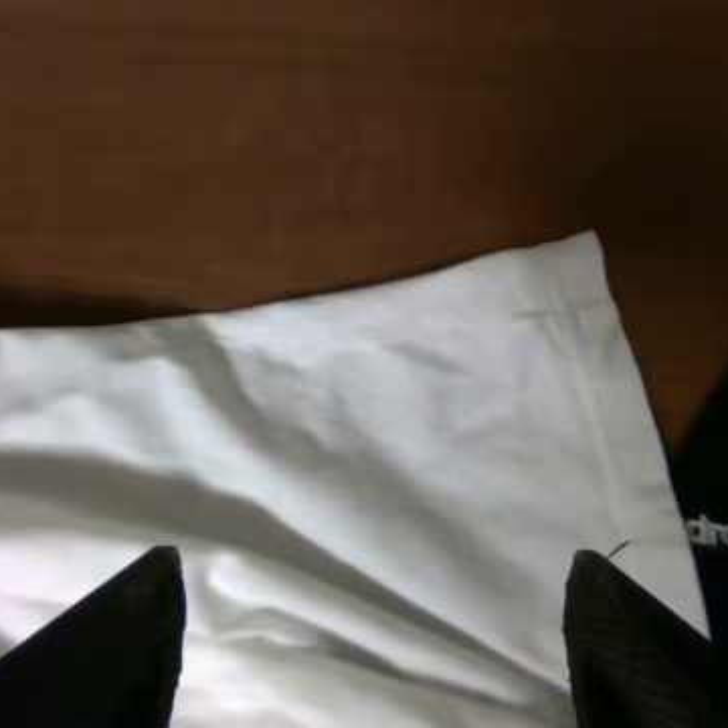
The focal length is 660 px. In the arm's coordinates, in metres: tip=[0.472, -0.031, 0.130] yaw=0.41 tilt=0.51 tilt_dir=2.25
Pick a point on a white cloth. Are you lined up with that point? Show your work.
White cloth: pixel (379, 443)
Spot straight below the gripper: (436, 484)
Offset right in the picture ≈ -0.020 m
Offset up in the picture ≈ 0.013 m
Picture right, in the arm's axes = (cos(yaw), sin(yaw)) = (cos(0.41), sin(0.41)) = (0.917, 0.399)
Picture up, in the arm's axes = (-sin(yaw), cos(yaw)) = (-0.399, 0.917)
Move = offset right × picture right + offset up × picture up = -0.020 × (0.917, 0.399) + 0.013 × (-0.399, 0.917) = (-0.024, 0.004) m
Target = tip + move = (0.472, -0.031) + (-0.024, 0.004) = (0.448, -0.027) m
Distance to move = √((-0.024)² + 0.004²) = 0.024 m
Lined up (within 0.02 m)? 0.024 ≥ 0.02, so no
